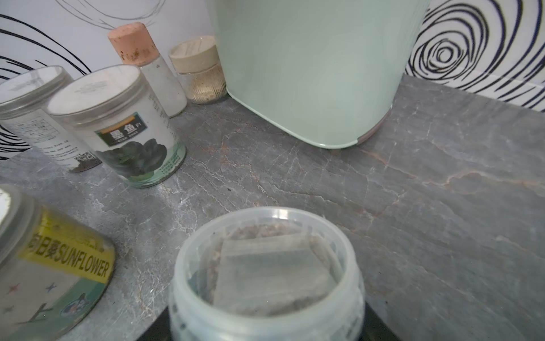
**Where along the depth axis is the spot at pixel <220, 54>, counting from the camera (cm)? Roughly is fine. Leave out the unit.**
26

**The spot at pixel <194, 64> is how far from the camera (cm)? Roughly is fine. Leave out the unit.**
27

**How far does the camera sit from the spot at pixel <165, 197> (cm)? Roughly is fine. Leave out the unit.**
22

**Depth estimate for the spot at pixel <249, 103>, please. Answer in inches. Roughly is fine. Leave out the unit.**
10

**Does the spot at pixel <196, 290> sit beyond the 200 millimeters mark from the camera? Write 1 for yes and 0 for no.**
0

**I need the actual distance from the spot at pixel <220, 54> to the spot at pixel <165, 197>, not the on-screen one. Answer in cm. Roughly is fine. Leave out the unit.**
19

